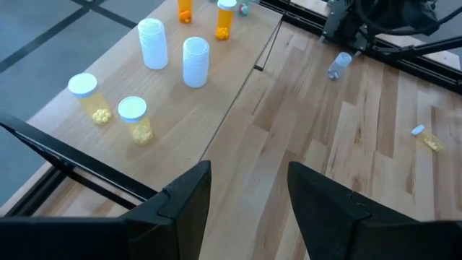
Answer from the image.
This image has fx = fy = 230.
### To reach the yellow medicine bottle @ 82,85 from the image centre, should the gripper move towards or away from the image's left edge?
towards

### If the camera were rotated 180 degrees about its viewing axis, would the white cap @ 132,108 appear to the right of the gripper?
yes

